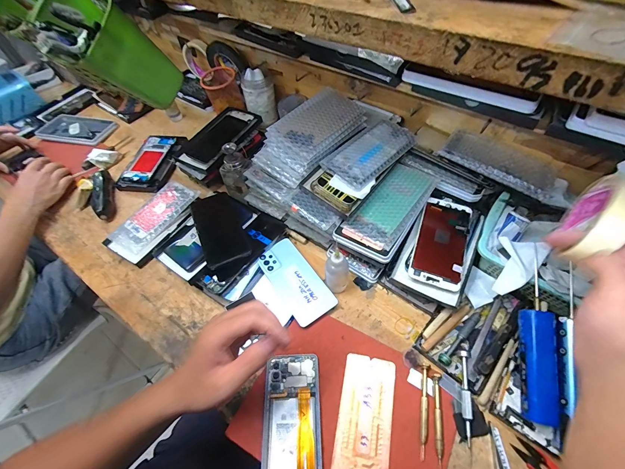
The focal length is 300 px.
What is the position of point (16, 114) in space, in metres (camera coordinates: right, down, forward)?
(-0.762, -0.308, 0.761)

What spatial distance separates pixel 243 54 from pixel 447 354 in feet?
2.51

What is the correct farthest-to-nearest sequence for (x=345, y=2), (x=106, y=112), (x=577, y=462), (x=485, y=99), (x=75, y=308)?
(x=106, y=112) → (x=75, y=308) → (x=485, y=99) → (x=577, y=462) → (x=345, y=2)

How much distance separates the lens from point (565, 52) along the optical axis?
4.95 inches

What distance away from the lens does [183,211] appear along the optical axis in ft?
1.92

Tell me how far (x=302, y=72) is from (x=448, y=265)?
48.3 cm

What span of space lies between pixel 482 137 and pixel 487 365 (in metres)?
0.36

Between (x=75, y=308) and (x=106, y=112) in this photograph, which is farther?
(x=106, y=112)

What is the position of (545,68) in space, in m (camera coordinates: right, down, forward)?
(0.104, -0.074, 0.132)

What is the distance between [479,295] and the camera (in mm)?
460

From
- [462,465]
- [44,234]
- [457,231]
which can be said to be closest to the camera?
[462,465]

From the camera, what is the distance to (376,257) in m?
0.45

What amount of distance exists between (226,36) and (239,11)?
0.55 metres

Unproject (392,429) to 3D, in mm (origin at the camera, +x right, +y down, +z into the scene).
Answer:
(103, 249, 379)

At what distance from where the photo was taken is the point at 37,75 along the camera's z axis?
840mm

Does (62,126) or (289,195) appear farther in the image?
(62,126)

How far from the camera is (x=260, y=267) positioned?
0.51 metres

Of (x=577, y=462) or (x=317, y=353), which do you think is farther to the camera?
(x=317, y=353)

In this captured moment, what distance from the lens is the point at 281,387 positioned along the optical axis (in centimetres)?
40.5

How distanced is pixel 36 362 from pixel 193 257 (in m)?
0.56

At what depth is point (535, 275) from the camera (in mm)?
401

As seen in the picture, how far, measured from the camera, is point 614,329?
0.726ft

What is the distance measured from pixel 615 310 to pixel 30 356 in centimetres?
99.0
